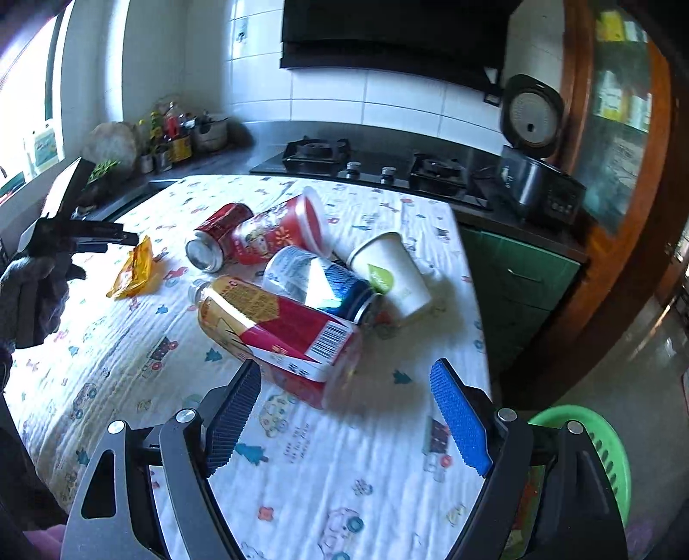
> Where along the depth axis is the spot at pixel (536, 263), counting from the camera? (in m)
around 0.622 meters
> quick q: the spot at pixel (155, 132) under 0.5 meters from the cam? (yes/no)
no
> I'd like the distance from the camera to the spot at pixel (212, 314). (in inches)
around 8.0 inches
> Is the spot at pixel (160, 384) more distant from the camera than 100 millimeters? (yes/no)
yes
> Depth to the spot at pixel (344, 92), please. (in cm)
around 87.0 centimeters
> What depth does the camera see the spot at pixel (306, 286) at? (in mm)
around 240 millimeters
